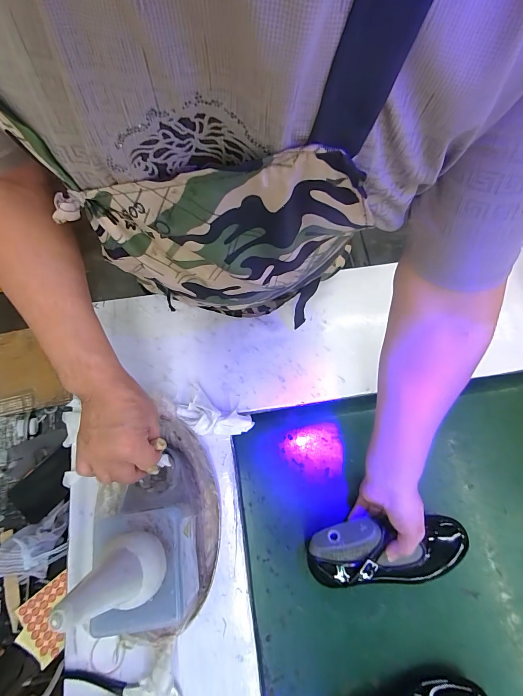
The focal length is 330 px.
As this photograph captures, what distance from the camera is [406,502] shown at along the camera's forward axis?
0.42 meters

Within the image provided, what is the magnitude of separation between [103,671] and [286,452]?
1.226 ft

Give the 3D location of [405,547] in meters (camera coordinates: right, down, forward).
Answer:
(0.192, 0.266, 0.438)

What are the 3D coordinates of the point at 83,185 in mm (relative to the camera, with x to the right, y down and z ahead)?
(-122, -112, 227)

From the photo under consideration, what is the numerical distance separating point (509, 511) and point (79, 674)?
2.286ft

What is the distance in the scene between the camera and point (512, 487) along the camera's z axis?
23.33 inches

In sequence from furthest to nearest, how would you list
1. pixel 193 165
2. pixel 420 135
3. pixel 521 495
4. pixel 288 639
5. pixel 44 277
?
1. pixel 521 495
2. pixel 288 639
3. pixel 44 277
4. pixel 193 165
5. pixel 420 135

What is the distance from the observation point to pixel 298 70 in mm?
142

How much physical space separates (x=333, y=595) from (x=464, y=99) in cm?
61.2

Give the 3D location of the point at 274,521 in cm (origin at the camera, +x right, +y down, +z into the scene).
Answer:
(2.1, 28.3, 53.5)

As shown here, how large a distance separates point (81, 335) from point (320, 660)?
56.1 cm

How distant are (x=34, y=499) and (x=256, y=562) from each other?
41.5cm

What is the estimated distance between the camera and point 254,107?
0.16m

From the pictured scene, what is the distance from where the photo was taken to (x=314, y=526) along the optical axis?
536 millimetres

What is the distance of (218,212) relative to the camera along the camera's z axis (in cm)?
22.5

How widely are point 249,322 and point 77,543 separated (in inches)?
16.81

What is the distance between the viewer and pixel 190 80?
0.16 metres

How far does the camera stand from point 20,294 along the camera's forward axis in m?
0.34

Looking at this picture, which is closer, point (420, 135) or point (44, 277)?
point (420, 135)

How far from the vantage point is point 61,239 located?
1.158 ft

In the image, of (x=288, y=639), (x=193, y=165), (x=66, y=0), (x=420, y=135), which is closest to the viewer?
(x=66, y=0)

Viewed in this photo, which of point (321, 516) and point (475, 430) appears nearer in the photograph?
point (321, 516)

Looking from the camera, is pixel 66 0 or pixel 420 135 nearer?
pixel 66 0
